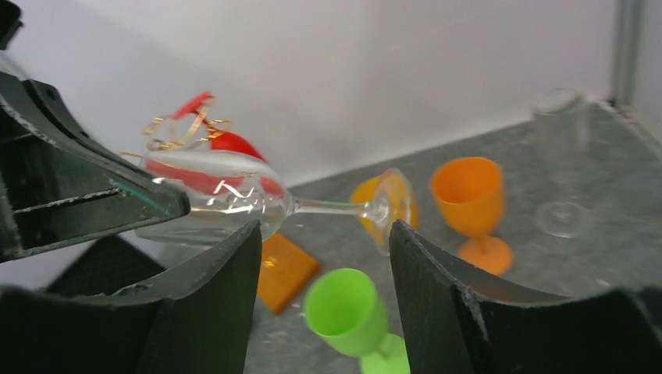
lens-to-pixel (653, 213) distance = 17.9 in
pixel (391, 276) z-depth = 22.0 in
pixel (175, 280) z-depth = 3.2 in
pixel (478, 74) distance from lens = 26.3 in
